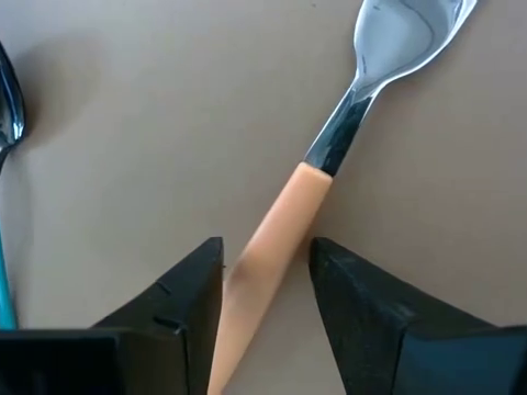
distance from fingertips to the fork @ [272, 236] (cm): 0.9
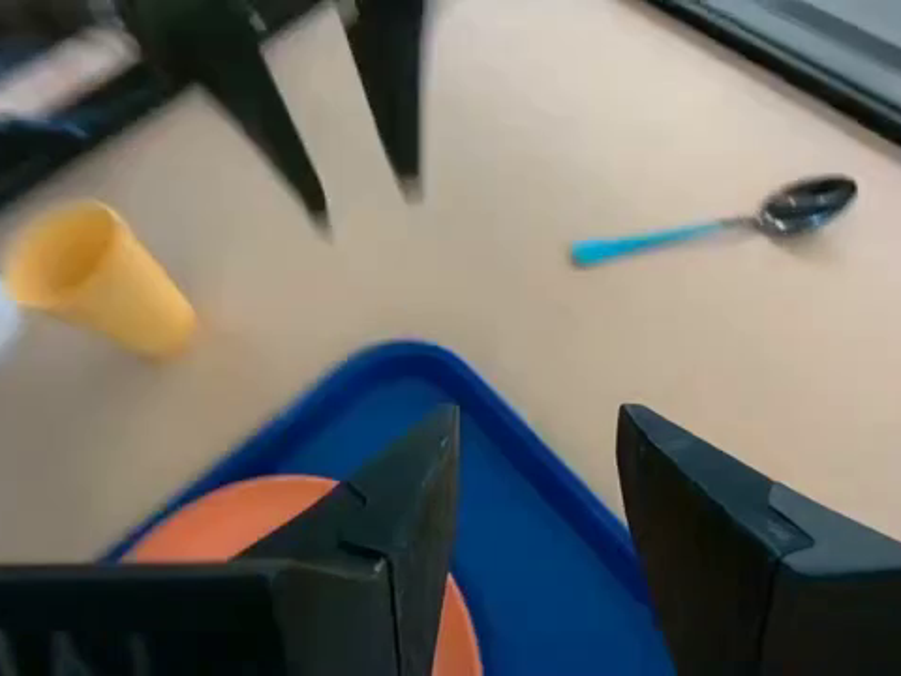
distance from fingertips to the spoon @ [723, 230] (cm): 40.1
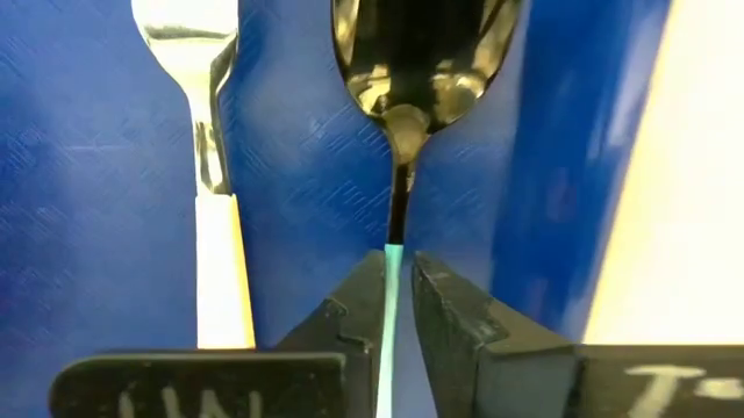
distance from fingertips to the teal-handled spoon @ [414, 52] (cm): 5.9
